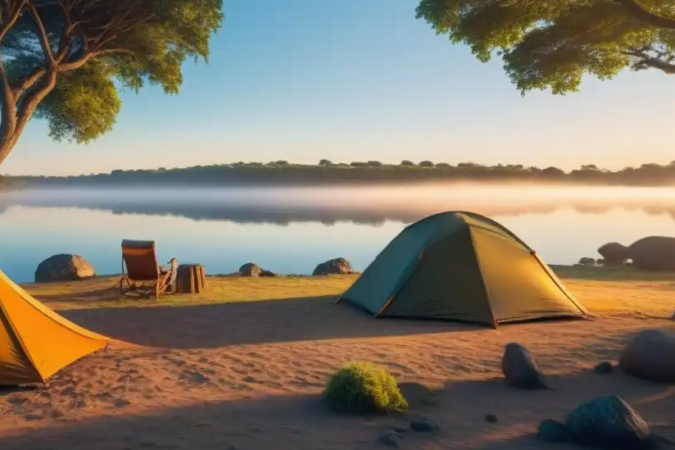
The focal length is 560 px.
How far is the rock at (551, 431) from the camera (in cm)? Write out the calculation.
Edges: (536, 434), (569, 434)
Real span ≈ 30.1 cm
Span in the image = 569 - 536 = 33 px
Distance = focal length · real span / span in the image = 560 · 30.1 / 33 = 510.8 cm
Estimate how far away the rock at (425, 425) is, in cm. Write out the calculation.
Edges: (409, 426), (438, 426)
Real span ≈ 26.5 cm
Span in the image = 438 - 409 = 29 px
Distance = focal length · real span / span in the image = 560 · 26.5 / 29 = 511.7 cm
